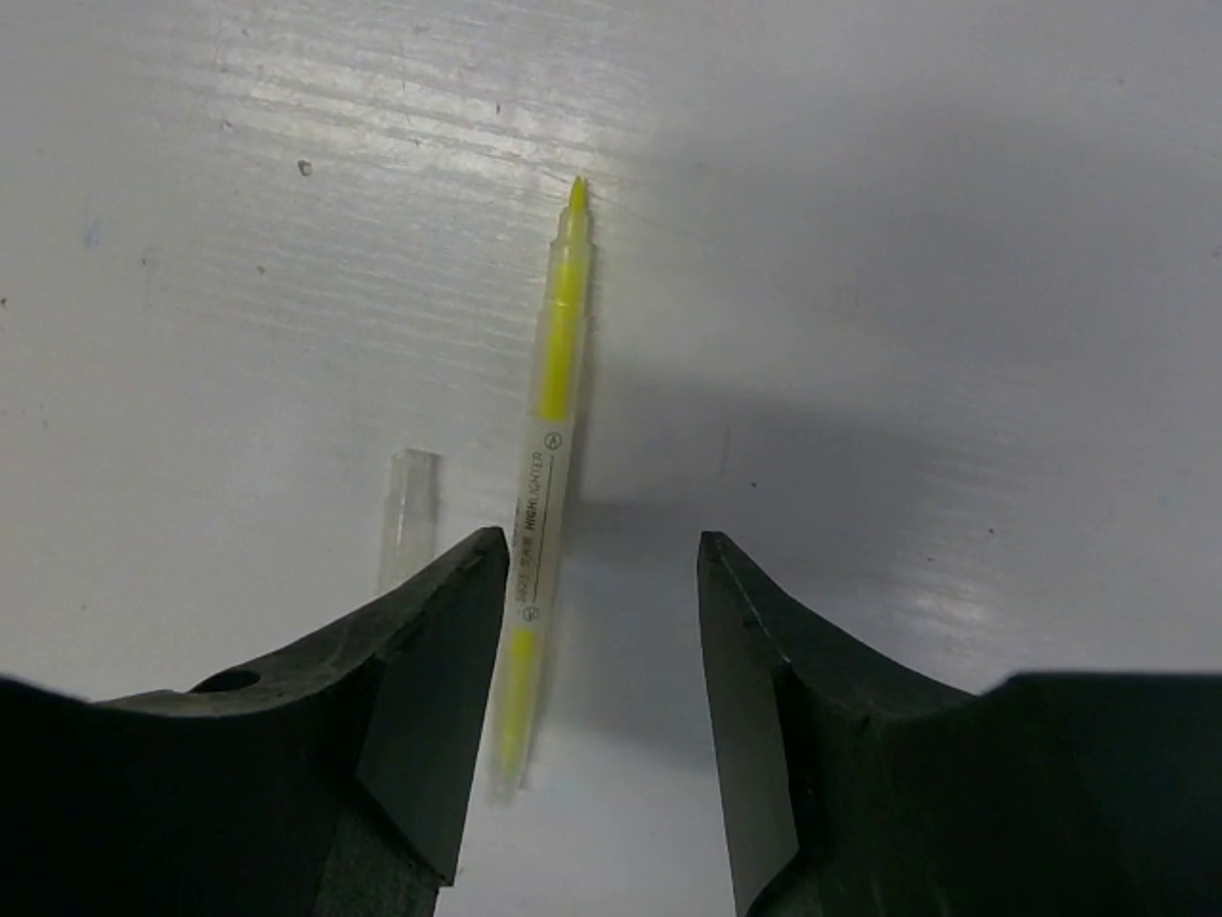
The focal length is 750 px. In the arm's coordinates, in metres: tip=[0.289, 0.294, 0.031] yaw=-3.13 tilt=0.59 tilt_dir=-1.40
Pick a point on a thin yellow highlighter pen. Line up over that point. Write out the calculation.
Thin yellow highlighter pen: at (545, 459)
Where the gripper would land: (609, 519)
Gap right in the image ≈ -0.013 m
Gap up in the image ≈ 0.013 m
Image right, in the arm's axes = (cos(yaw), sin(yaw)) = (cos(-3.13), sin(-3.13)) = (-1.000, -0.012)
Image up, in the arm's axes = (-sin(yaw), cos(yaw)) = (0.012, -1.000)
Move = gap right * image right + gap up * image up = -0.013 * (-1.000, -0.012) + 0.013 * (0.012, -1.000) = (0.013, -0.013) m
Target = tip + move = (0.289, 0.294) + (0.013, -0.013) = (0.302, 0.281) m
Length of the move = sqrt(0.013^2 + (-0.013)^2) = 0.018 m
Lined up to begin with (within 0.02 m)? 0.018 < 0.02, so yes
